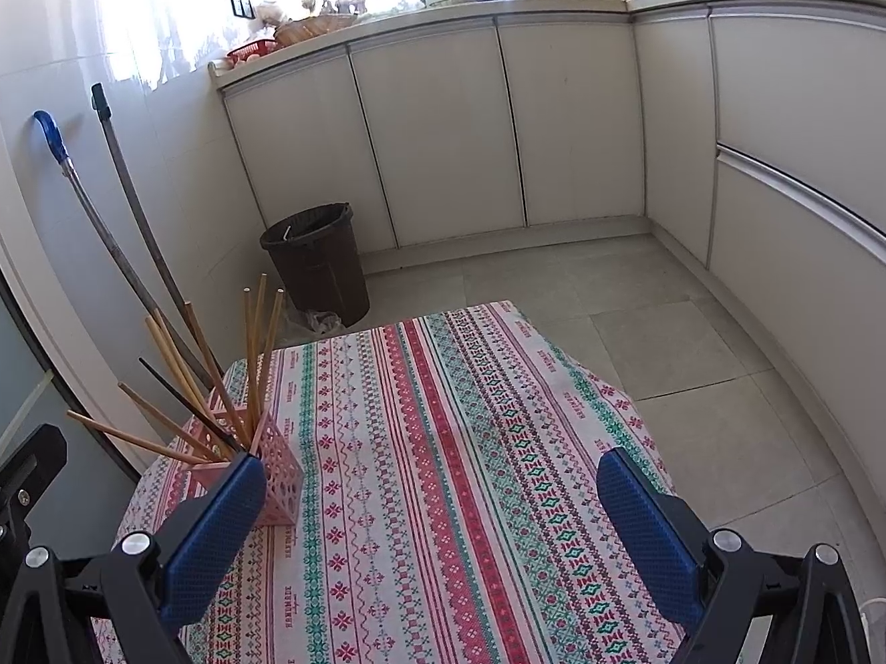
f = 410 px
Considering the gripper fingers open to 5.4 inches, is the dark bin located at (x=311, y=245) too wide to fit between them? (yes/no)
=> yes
Using the cloth located at (x=452, y=580) as the anchor, say whether the wooden chopstick located at (x=151, y=447) is right or left of it in the image.
=> left
Reply with right or left: which side of the cloth located at (x=452, y=580) is the dark bin located at (x=311, y=245) on in the image?
=> left
